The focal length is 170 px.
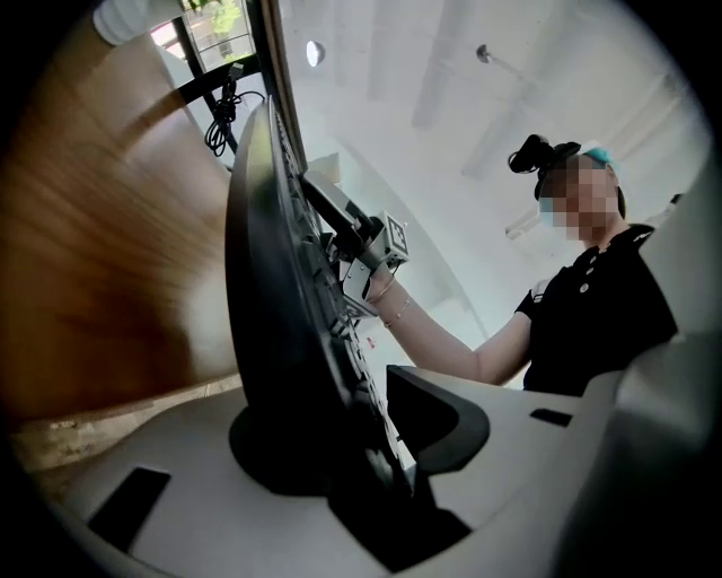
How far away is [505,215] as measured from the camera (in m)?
1.987

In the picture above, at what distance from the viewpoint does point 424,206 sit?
202.5cm

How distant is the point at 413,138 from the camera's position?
2.358 m

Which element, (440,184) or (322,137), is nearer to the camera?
(440,184)

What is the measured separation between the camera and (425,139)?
2.363 meters

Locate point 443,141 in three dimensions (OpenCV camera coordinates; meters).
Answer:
(1.496, -2.551, 2.321)

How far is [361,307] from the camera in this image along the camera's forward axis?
20.5cm

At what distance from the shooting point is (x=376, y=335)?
2.999 m

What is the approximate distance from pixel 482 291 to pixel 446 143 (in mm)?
2628

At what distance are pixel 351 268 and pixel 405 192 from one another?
7.581ft

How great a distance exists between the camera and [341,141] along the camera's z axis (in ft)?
8.223

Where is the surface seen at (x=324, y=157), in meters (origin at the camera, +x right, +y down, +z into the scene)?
(-0.769, -2.759, 3.153)

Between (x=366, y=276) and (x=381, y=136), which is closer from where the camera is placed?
(x=366, y=276)

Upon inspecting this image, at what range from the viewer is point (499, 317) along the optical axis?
1708 millimetres

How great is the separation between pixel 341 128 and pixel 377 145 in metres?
0.872

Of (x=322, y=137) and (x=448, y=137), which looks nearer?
(x=448, y=137)

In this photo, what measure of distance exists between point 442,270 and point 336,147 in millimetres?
3341

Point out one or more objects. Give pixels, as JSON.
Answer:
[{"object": "keyboard", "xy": [272, 317]}]
